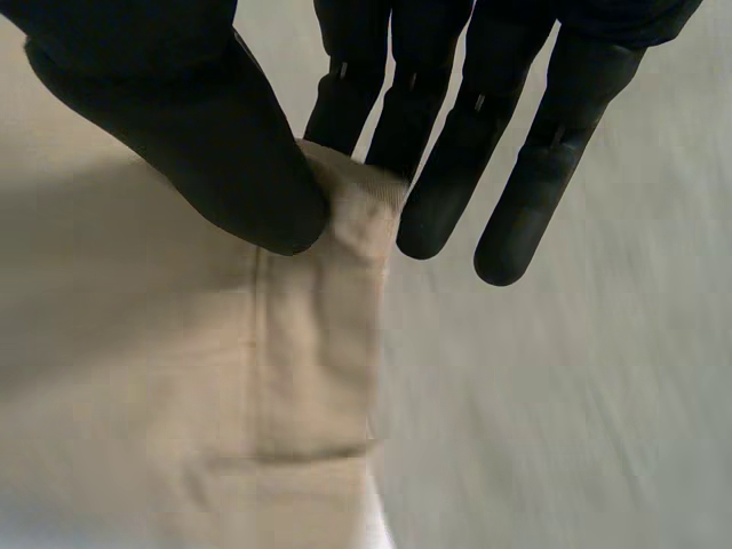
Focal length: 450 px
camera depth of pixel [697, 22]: 54.0 centimeters
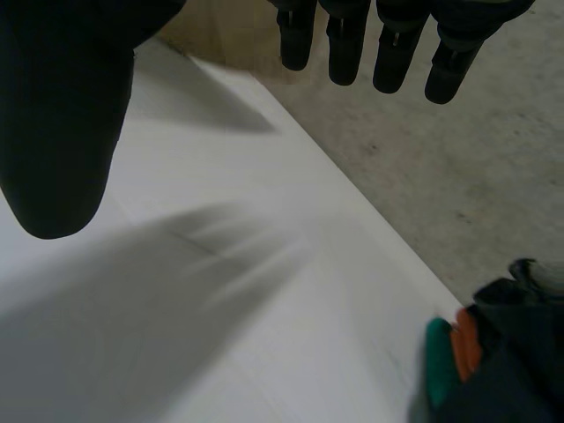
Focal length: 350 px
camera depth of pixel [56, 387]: 13.0 centimeters
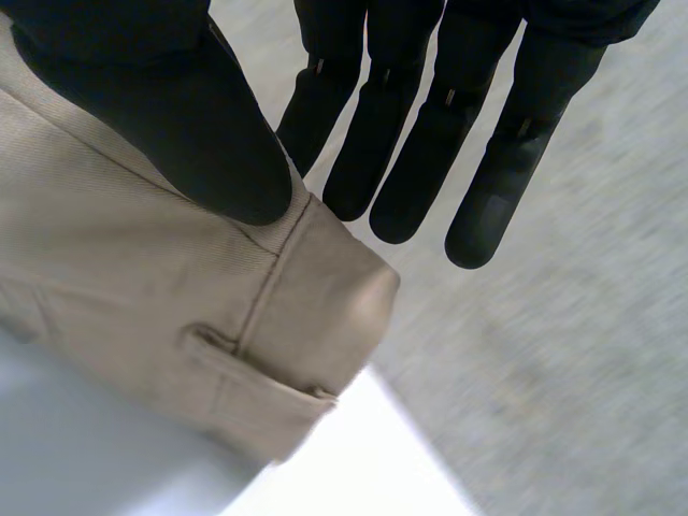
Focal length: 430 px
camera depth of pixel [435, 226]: 55.2 centimeters
